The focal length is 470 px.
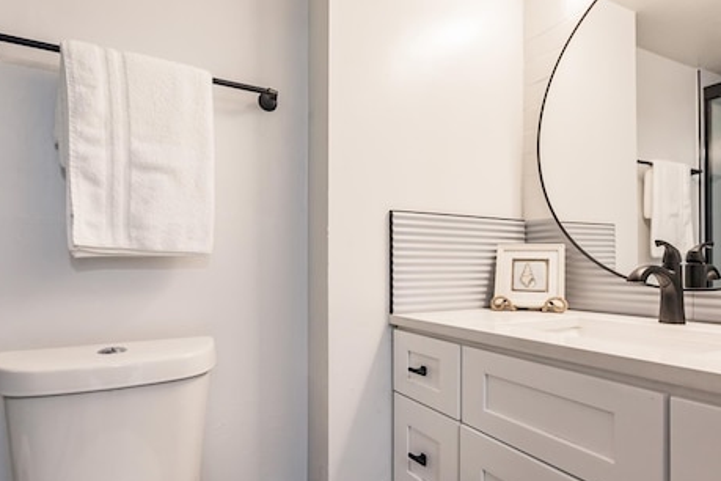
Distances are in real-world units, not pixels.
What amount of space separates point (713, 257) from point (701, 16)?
0.60 m

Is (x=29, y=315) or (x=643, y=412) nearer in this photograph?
(x=643, y=412)

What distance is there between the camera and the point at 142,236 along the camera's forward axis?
41.9 inches

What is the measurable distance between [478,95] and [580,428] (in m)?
1.08

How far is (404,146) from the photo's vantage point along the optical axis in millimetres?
1362

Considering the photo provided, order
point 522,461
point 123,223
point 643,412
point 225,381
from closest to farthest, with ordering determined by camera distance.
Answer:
point 643,412
point 522,461
point 123,223
point 225,381

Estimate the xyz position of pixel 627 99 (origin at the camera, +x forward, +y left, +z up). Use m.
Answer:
(1.35, -0.77, 0.40)

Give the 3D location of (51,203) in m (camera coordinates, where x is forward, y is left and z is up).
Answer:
(1.12, 0.70, 0.08)

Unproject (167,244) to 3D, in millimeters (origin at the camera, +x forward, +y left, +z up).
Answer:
(1086, 433, -12)

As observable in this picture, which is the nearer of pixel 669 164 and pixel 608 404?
pixel 608 404

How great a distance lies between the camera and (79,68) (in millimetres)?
1032

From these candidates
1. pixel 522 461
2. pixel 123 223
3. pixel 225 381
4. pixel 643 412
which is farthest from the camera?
pixel 225 381

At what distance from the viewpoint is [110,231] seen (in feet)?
3.40

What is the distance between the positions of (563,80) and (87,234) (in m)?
1.39

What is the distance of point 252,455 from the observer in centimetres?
128

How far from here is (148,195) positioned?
108 centimetres

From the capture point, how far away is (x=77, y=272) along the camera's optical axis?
1129 mm

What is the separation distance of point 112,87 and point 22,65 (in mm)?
228

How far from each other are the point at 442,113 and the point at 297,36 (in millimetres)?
474

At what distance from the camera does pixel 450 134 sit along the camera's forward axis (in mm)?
1450

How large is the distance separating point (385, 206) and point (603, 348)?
0.70 m

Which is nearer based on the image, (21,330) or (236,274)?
(21,330)

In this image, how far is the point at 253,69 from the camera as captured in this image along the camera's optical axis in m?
1.35
